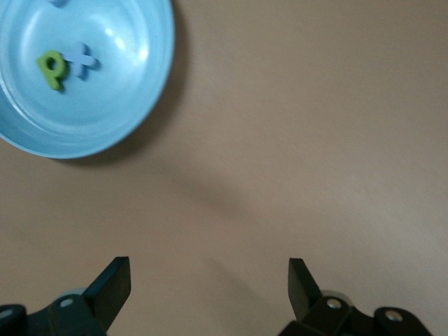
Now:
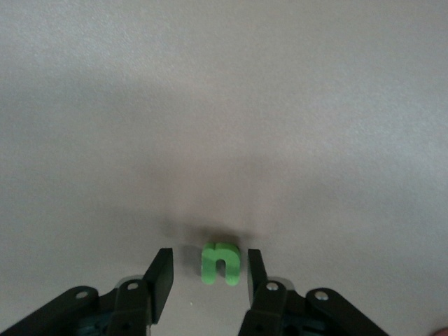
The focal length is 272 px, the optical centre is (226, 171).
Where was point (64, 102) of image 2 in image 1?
[276, 243]
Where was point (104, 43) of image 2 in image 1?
[316, 222]
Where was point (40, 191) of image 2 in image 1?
[235, 286]
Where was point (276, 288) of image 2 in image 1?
on the gripper
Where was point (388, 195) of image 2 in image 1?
out of view
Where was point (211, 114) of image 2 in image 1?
[362, 283]
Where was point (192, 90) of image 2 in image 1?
[356, 266]
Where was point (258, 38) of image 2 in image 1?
[408, 253]
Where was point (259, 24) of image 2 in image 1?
[412, 246]
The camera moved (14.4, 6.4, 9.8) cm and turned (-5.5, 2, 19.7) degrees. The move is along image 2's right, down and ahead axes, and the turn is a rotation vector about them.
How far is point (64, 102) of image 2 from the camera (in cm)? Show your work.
Match in image 1: (276, 243)
Lens distortion: small
Corrected for the turn = (276, 243) rotated by (5.5, -2, -19.7) degrees = (282, 197)
Shift in x = 282 - 64 = 218 px
Pixels from centre = 282 - 226 = 56 px
Depth = (focal length * move right - pixels from centre * move ahead) / shift = (272 * 14.4 - 56 * 9.8) / 218 = (3916.8 - 548.8) / 218 = 3368 / 218 = 15.4 cm
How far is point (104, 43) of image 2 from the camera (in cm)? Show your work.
Match in image 1: (316, 222)
Lens distortion: small
Corrected for the turn = (316, 222) rotated by (5.5, -2, -19.7) degrees = (312, 165)
Shift in x = 312 - 104 = 208 px
Pixels from centre = 312 - 226 = 86 px
Depth = (focal length * move right - pixels from centre * move ahead) / shift = (272 * 14.4 - 86 * 9.8) / 208 = (3916.8 - 842.8) / 208 = 3074 / 208 = 14.8 cm
